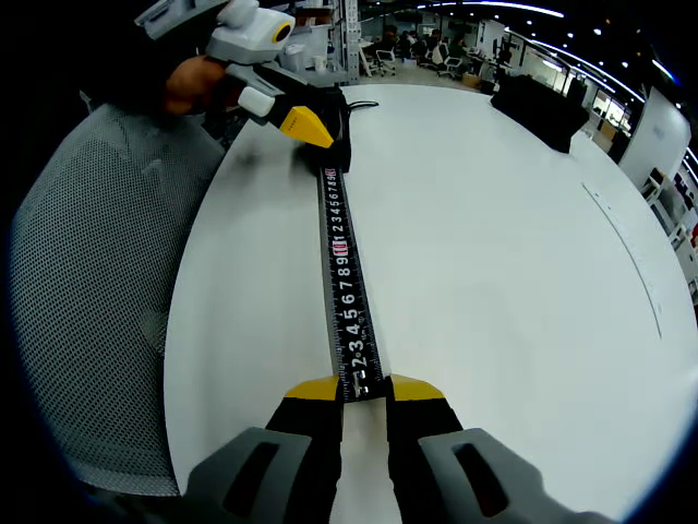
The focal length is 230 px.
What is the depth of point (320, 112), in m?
0.18
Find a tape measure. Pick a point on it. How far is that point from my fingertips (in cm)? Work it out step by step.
Where the fingertips would meet: pixel (364, 373), depth ≈ 12.5 cm
Tape measure: pixel (352, 337), depth ≈ 12.6 cm
Forward = object depth - fingertip depth = 12.6 - 12.5 = 0.1 cm
Right of the fingertips ≈ -0.7 cm
Down from the fingertips ≈ -2.3 cm
Straight-line distance = √(forward² + right² + down²) = √(0.1² + (-0.7)² + (-2.3)²) = 2.4 cm
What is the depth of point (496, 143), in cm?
27.9
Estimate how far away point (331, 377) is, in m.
0.10
